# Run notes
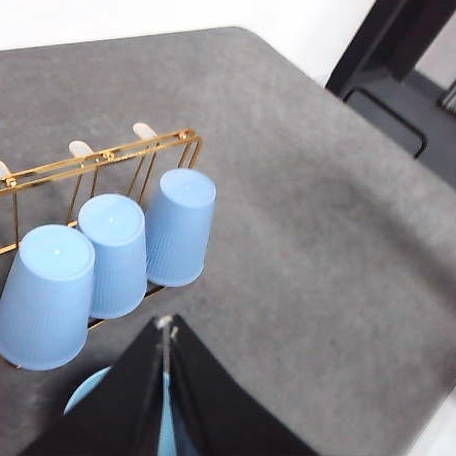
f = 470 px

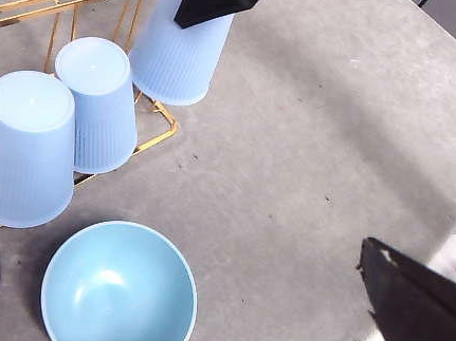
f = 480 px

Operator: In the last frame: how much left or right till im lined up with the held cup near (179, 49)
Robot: left: 0.3 cm
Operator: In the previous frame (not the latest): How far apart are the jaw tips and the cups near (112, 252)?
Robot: 27.4 cm
